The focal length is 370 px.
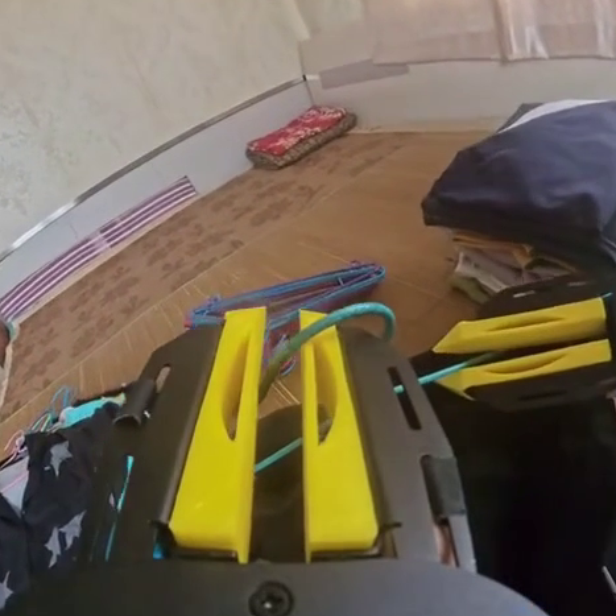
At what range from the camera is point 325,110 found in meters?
2.551

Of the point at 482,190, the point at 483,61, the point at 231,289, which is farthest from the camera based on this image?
the point at 483,61

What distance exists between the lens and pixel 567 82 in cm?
124.1

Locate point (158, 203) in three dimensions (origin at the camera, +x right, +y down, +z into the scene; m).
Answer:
(-1.008, -0.713, 2.349)

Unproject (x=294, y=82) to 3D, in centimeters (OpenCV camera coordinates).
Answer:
(-8.3, -176.6, 261.1)

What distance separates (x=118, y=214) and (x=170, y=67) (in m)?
1.065

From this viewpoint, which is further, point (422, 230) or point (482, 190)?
point (422, 230)

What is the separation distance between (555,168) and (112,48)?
100.22 inches

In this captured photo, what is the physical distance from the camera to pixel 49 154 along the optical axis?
73.59 inches

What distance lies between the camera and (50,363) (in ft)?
4.574

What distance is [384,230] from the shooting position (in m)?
1.227

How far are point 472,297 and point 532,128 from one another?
38.9 centimetres

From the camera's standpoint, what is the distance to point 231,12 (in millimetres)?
2149

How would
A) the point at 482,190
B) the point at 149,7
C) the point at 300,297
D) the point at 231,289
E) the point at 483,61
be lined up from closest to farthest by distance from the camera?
1. the point at 482,190
2. the point at 300,297
3. the point at 231,289
4. the point at 483,61
5. the point at 149,7

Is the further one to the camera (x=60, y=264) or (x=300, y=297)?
(x=60, y=264)

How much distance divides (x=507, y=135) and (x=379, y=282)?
0.505m

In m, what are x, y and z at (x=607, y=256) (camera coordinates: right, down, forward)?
(0.448, -0.076, 0.452)

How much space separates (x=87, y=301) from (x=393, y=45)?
2.310 m

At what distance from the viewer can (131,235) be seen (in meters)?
2.298

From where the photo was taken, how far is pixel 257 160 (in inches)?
97.52

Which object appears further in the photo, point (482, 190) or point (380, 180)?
point (380, 180)

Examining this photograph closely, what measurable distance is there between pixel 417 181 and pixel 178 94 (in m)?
1.789

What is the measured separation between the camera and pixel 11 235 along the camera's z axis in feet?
6.194
